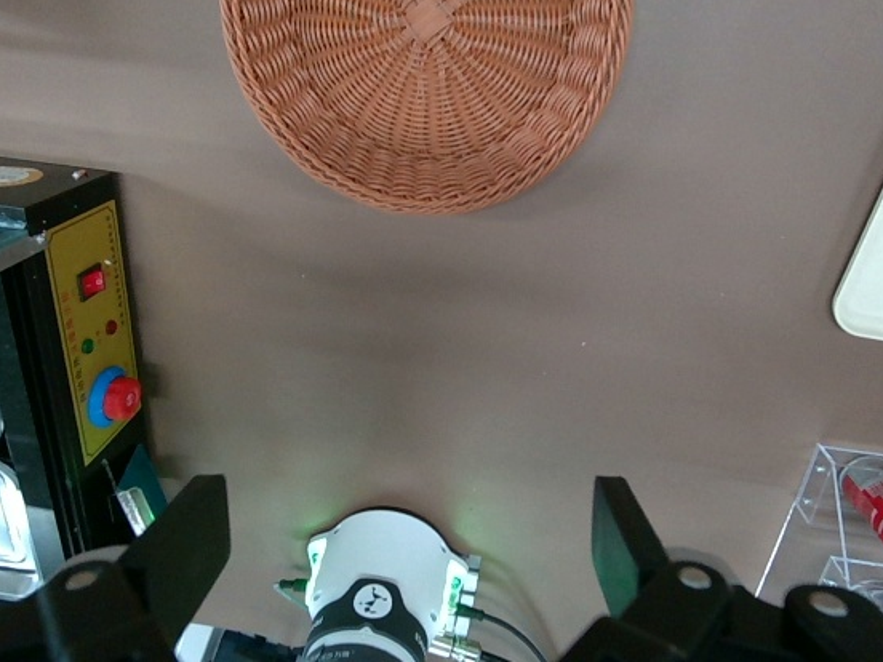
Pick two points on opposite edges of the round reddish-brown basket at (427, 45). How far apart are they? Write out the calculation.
Actual span ≈ 28.9 cm
Opposite edges: (231, 53), (624, 53)
Span in the image = 624 − 231 = 393 px
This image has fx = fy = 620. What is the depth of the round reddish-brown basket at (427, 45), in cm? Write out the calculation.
Depth = focal length × actual span / span in the image = 620 × 28.9 / 393 = 45.6 cm
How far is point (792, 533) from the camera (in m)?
0.67
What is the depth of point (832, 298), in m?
0.56
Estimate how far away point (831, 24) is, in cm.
46.7
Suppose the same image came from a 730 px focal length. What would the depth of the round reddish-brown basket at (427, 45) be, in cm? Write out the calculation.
Depth = focal length × actual span / span in the image = 730 × 28.9 / 393 = 53.7 cm
